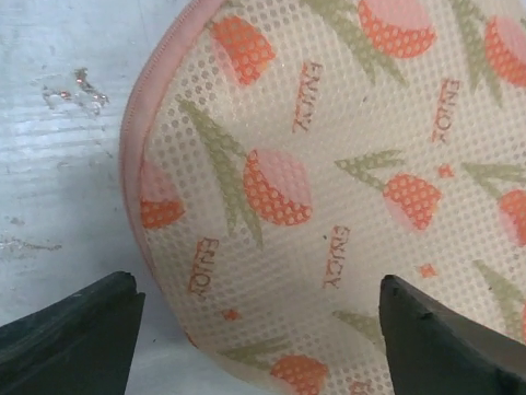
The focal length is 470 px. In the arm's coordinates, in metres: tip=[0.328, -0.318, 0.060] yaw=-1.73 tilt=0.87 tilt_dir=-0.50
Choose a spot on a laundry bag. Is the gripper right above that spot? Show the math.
Laundry bag: pixel (363, 141)
Going straight down, the gripper lands at: (247, 278)
Offset right in the picture ≈ 0.039 m
Offset up in the picture ≈ 0.046 m
Picture right, in the arm's axes = (cos(yaw), sin(yaw)) = (cos(-1.73), sin(-1.73)) = (-0.159, -0.987)
Picture up, in the arm's axes = (-sin(yaw), cos(yaw)) = (0.987, -0.159)
Move = offset right · picture right + offset up · picture up = 0.039 · (-0.159, -0.987) + 0.046 · (0.987, -0.159) = (0.039, -0.046) m
New position = tip + move = (0.328, -0.318) + (0.039, -0.046) = (0.367, -0.364) m
Distance to move = √(0.039² + (-0.046)²) = 0.060 m
Lined up (within 0.02 m)? 0.060 ≥ 0.02, so no
